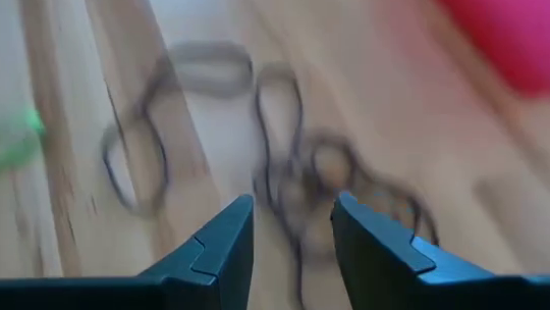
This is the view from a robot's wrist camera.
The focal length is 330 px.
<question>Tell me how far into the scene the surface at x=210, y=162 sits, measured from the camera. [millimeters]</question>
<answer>191 mm</answer>
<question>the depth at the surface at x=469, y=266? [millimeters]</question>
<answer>63 mm</answer>
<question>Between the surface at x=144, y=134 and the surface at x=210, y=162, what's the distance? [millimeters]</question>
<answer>45 mm</answer>
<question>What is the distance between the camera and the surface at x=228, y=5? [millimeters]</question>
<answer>239 mm</answer>
